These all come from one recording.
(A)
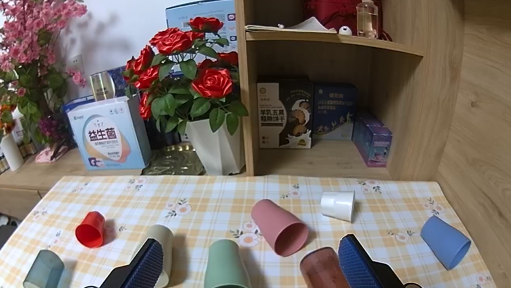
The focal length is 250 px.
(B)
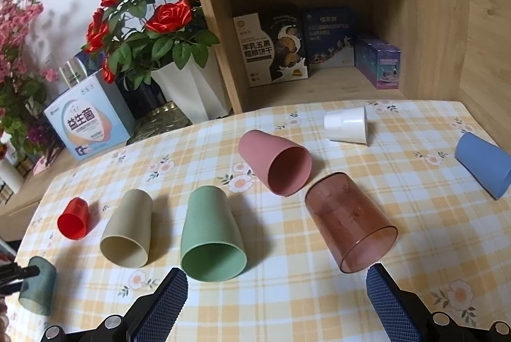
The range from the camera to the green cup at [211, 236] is 23.2cm.
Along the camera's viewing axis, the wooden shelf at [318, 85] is 60.1cm out.
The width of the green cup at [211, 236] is 6.3cm.
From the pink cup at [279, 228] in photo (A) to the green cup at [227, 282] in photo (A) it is 13.0cm.
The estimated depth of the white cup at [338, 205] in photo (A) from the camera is 46.5cm.
